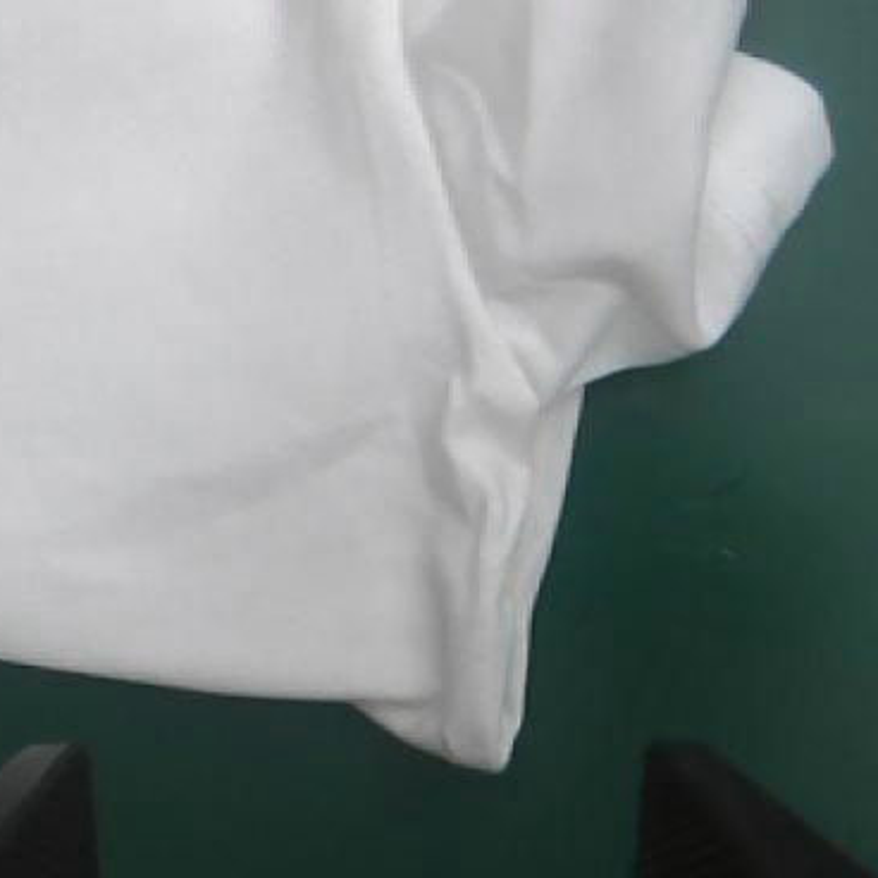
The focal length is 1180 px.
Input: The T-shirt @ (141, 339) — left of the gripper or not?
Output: yes
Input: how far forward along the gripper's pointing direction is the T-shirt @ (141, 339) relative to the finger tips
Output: Around 3.9 in forward.
